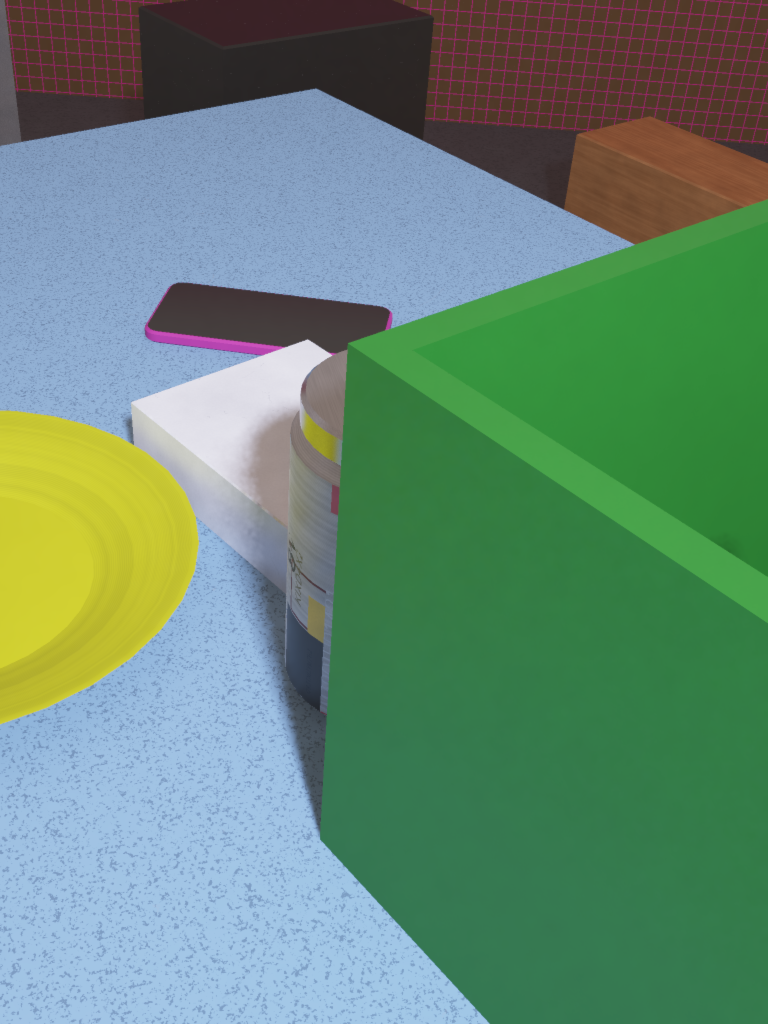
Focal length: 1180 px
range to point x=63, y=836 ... 453 millimeters.
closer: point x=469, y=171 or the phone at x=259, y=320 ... The phone at x=259, y=320.
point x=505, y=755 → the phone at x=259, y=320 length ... 492 millimeters.
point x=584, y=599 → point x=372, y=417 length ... 83 millimeters.
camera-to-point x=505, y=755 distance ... 338 millimeters.
